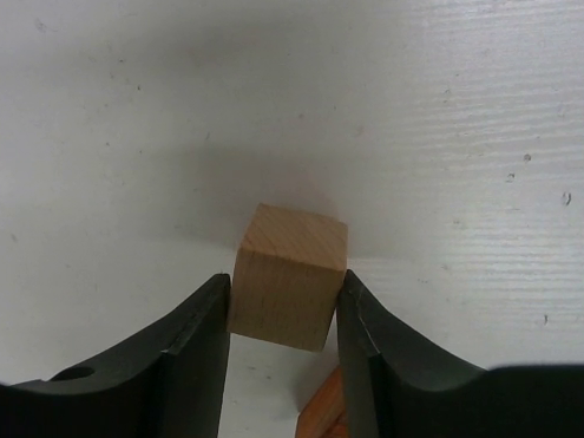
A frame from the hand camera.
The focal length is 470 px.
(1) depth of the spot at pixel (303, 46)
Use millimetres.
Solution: Roughly 135 millimetres.
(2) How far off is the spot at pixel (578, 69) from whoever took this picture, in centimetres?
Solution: It's about 12.7 centimetres away.
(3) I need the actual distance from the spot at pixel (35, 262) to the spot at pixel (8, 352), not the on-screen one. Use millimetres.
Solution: Around 52 millimetres.
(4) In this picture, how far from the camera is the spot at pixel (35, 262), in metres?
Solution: That's 0.180 metres.
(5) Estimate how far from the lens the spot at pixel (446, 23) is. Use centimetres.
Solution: Its depth is about 12.8 centimetres.
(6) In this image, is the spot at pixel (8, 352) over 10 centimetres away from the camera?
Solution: Yes
